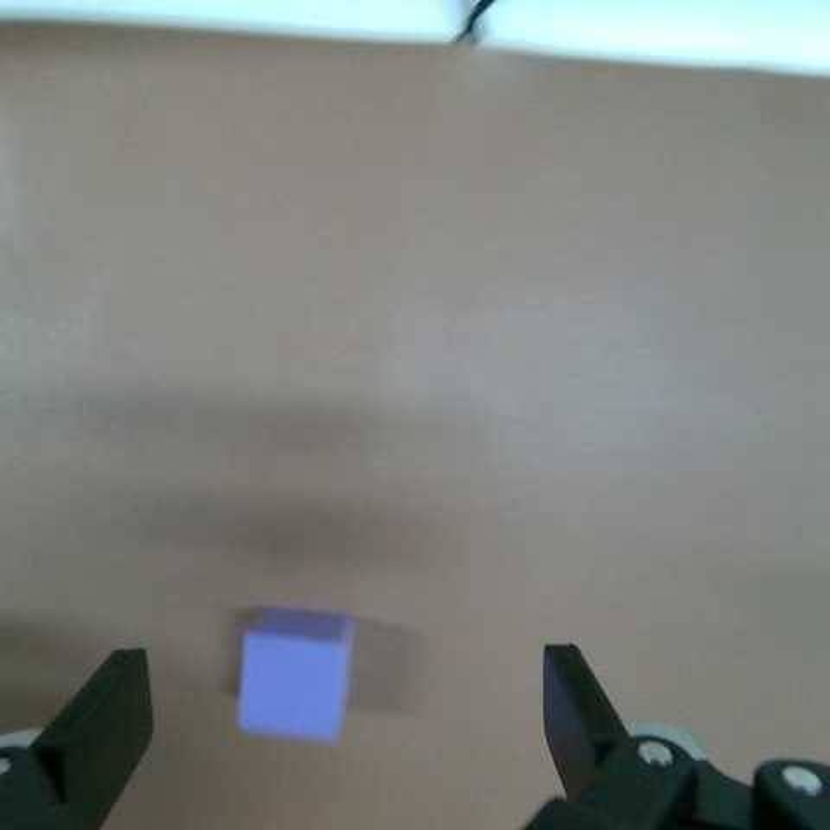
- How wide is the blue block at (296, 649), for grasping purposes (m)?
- approximately 0.065 metres
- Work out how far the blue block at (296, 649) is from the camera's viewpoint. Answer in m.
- approximately 0.411 metres
